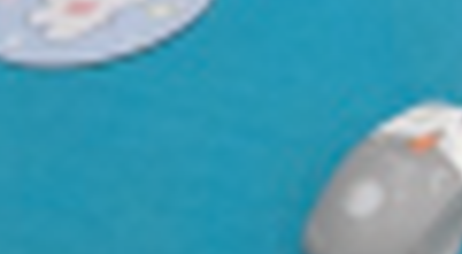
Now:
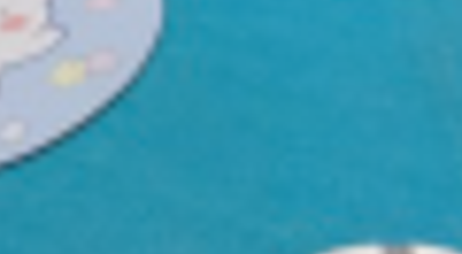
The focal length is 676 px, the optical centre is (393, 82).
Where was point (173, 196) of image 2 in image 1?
[235, 64]
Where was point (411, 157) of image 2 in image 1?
[372, 44]
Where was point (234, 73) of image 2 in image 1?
[266, 9]
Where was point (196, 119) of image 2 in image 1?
[245, 30]
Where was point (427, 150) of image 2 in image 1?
[382, 41]
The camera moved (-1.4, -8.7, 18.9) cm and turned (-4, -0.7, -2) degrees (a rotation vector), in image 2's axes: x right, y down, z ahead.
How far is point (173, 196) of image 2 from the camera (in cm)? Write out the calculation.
Match in image 1: (235, 64)
Lens distortion: too large to triangulate
Estimated depth ≈ 23.8 cm
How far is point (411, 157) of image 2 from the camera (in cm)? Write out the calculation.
Match in image 1: (372, 44)
Lens distortion: small
Without the rotation = (372, 44) rotated by (4, 0.7, 2) degrees = (382, -4)
Shift in y = -4 - 157 = -161 px
Pixels from centre = -4 - 82 = -86 px
Depth = (focal length * move down - pixels from centre * move ahead) / shift = (676 * (-8.7) - (-86) * 18.9) / (-161) = (-5881.2 - (-1625.4)) / (-161) = -4255.8 / (-161) = 26.4 cm
